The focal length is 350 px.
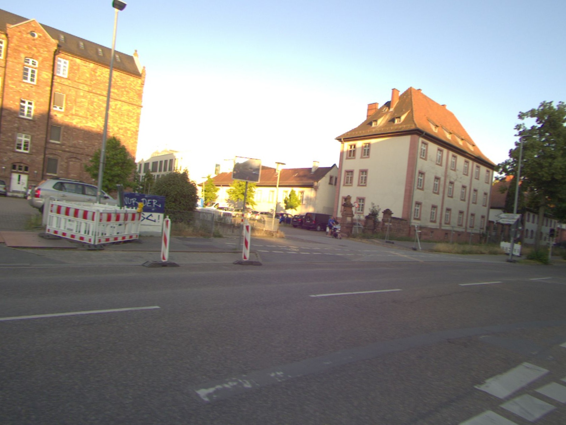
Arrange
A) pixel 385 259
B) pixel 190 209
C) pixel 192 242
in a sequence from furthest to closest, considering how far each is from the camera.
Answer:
pixel 190 209 → pixel 385 259 → pixel 192 242

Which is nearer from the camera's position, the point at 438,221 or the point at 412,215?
the point at 412,215

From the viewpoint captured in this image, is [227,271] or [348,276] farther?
[348,276]

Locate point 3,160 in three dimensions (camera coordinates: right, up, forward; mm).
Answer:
(-31068, 5483, 40003)

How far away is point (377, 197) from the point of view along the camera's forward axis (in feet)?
134

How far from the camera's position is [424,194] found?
130 ft

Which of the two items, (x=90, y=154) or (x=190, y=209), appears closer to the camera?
(x=190, y=209)

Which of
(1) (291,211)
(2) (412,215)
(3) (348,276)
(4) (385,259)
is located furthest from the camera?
(1) (291,211)

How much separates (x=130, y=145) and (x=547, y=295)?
4909 centimetres

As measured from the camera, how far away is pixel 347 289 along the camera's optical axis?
811 cm

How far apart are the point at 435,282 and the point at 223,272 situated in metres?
6.45

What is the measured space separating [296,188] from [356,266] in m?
39.4

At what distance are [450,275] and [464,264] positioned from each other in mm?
5967

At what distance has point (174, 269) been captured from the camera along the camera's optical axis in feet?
29.2

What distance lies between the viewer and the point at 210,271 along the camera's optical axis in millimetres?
8997

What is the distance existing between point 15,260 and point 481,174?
178ft

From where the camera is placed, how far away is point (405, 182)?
38082 millimetres

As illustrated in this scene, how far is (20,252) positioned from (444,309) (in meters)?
9.76

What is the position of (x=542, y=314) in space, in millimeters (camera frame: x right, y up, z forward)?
(5717, -2167, 7470)

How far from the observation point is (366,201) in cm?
4194

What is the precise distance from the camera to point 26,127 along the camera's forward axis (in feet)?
135

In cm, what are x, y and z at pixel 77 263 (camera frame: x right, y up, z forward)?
(-486, -116, 841)

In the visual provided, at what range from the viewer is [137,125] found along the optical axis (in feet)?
160
